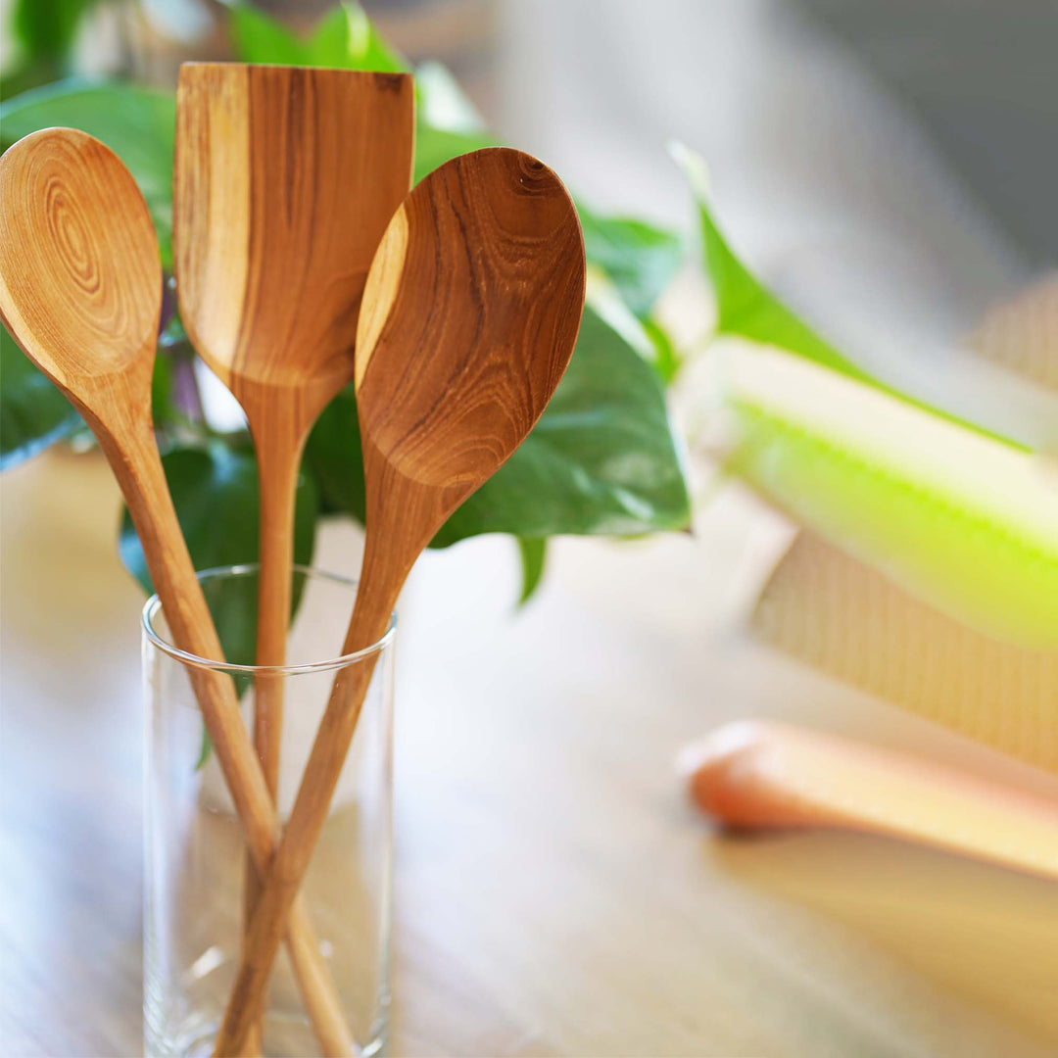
The glass rim at (261,670) — how long is it?

75 mm

Is the wooden spatula at (280,278)'s width under 100 mm? Return a boolean.

true

Can you tell how far the wooden spatula at (280,278) is from the camera?

557 mm

Tell me how far into the scene the glass rim at (261,670) sits, measured from the camera.

510 mm

If you measured the wooden spoon at (431,426) with a tape, what would you get along its longest side?

271 mm

How far would I have to move to get from the glass rim at (261,670) to the wooden spoon at (431,426) in a straight line?

85 mm

